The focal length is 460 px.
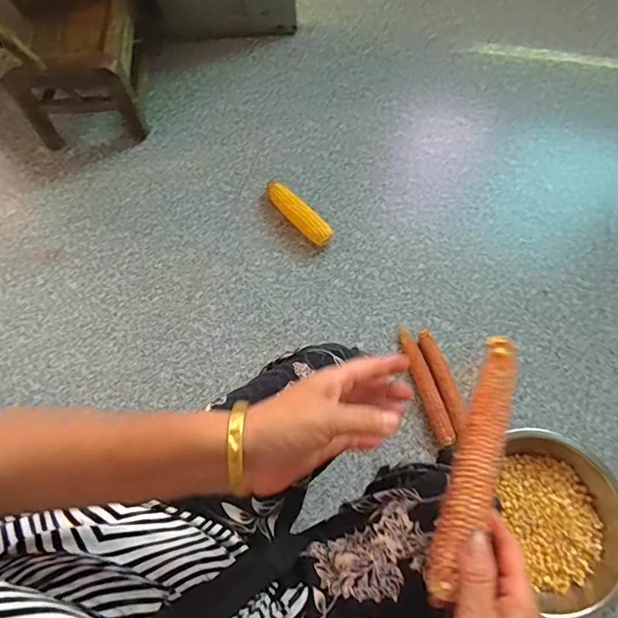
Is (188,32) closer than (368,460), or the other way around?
(368,460)

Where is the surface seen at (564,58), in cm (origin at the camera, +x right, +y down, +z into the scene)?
(67.6, -66.4, 121.3)

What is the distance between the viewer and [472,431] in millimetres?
361

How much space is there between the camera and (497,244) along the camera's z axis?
998 mm

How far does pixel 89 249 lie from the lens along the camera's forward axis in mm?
1010

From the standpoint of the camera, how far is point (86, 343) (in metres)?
0.933

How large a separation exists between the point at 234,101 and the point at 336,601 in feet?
3.704

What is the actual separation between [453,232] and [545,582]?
0.679 m

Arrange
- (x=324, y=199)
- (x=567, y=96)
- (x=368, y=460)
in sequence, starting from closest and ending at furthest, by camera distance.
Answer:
(x=368, y=460) → (x=324, y=199) → (x=567, y=96)

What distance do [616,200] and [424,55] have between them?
2.004ft

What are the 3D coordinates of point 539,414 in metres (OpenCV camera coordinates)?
(0.439, 0.200, 0.863)

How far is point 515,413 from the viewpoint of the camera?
2.838 feet

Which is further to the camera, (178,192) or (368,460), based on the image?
(178,192)

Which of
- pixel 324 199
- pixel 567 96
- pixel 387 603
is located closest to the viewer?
pixel 387 603

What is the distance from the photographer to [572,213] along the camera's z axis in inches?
40.28

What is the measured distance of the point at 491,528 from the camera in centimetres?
32.5

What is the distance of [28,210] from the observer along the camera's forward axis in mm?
1055

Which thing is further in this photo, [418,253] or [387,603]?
[418,253]

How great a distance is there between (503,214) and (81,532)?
0.987 meters

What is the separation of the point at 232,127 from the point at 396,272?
551mm

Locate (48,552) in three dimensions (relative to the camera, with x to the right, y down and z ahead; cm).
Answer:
(-19.2, 17.9, 33.7)

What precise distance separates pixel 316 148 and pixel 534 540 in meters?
0.923

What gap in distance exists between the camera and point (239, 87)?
1.198 m
